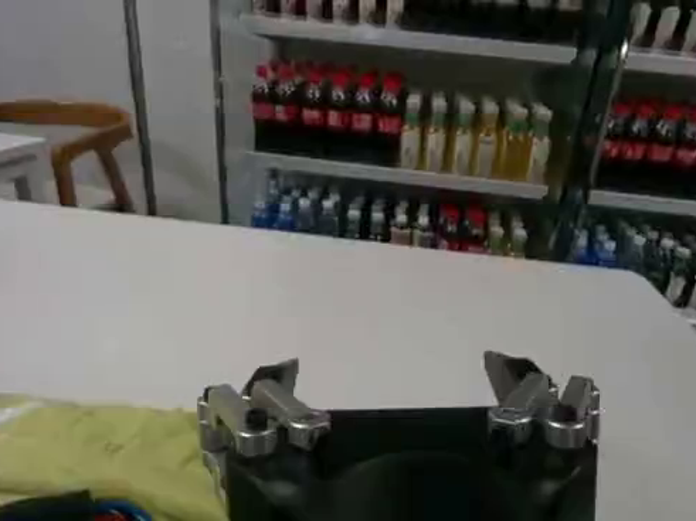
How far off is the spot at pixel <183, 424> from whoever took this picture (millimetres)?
351
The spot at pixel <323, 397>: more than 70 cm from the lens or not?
No
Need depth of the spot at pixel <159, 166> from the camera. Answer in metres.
2.135
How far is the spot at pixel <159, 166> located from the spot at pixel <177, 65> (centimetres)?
44.0
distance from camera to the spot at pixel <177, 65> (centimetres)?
193.9
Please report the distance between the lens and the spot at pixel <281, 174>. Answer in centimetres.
169.0
